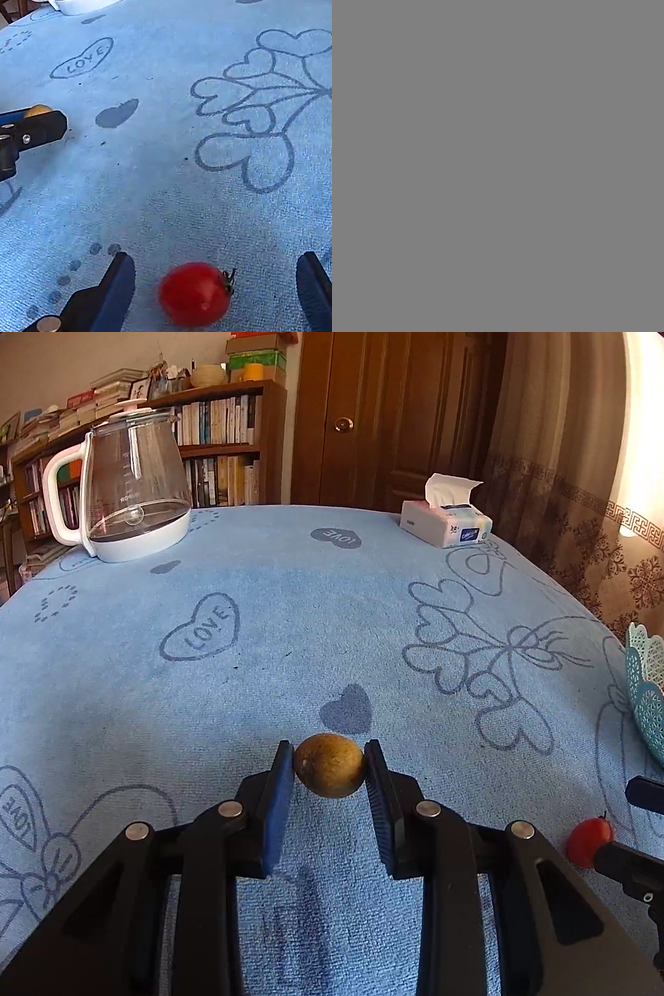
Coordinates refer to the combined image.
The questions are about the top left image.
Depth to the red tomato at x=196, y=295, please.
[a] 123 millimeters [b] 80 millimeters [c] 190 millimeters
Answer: [a] 123 millimeters
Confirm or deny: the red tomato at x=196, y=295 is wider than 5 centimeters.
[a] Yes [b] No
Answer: [b] No
